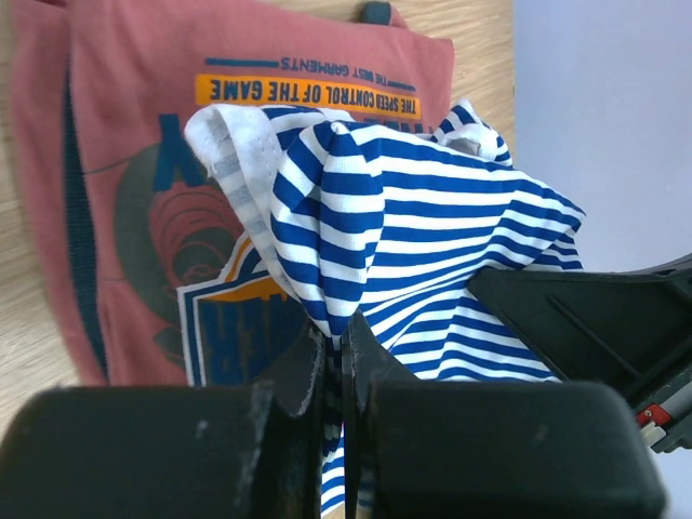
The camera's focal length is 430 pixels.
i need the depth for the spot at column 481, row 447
1.2 in
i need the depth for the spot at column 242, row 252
7.1 in
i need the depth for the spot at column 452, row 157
6.1 in
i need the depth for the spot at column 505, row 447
1.2 in
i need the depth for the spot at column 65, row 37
5.2 in
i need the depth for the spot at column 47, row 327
6.5 in
